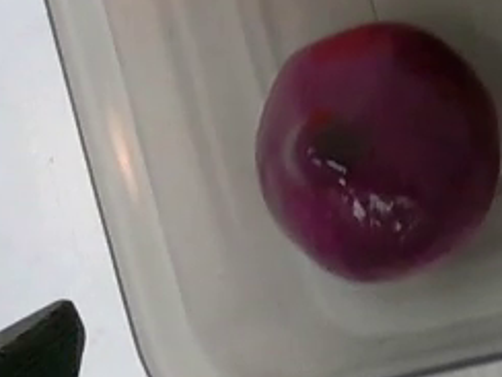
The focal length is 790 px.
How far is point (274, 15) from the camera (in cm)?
30.6
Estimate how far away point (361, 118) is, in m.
0.233
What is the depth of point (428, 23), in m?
0.286
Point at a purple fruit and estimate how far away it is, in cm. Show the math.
Location: (377, 139)
Edge pixels: (332, 35), (424, 265)
Apparent size = sqrt((424 - 332)^2 + (265 - 35)^2) = 248 px
Real size: about 7.8 cm
Distance from the camera = focal length * real size / apparent size = 790 * 7.8 / 248 = 24.8 cm
